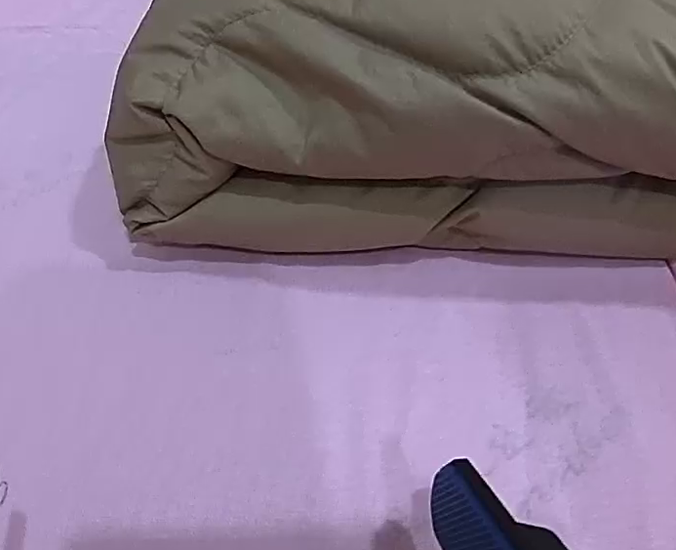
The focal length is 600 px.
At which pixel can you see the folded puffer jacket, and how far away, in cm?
[443, 74], 15.4 cm

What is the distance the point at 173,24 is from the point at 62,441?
5.28 inches

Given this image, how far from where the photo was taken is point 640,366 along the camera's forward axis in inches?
6.49

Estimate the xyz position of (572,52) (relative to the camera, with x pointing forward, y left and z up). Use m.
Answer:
(0.146, -0.066, 0.059)

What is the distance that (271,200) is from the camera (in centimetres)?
18.5

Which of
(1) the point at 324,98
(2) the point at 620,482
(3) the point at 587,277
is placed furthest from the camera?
(3) the point at 587,277

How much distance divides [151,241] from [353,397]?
0.318ft

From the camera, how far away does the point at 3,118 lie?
29.2 centimetres

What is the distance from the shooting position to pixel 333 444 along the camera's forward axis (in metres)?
0.149

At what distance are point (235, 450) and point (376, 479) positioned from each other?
0.037 metres

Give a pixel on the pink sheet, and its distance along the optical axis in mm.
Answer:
(199, 367), 167 mm

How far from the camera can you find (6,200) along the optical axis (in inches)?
9.13

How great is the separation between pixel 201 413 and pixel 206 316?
37 mm

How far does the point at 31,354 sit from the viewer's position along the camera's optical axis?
0.555ft

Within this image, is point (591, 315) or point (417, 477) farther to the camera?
point (591, 315)

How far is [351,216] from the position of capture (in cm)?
18.2

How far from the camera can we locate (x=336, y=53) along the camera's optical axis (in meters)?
0.158

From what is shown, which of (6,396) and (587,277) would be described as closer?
(6,396)

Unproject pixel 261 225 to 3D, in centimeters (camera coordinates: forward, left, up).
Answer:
(18.7, 2.4, 1.6)
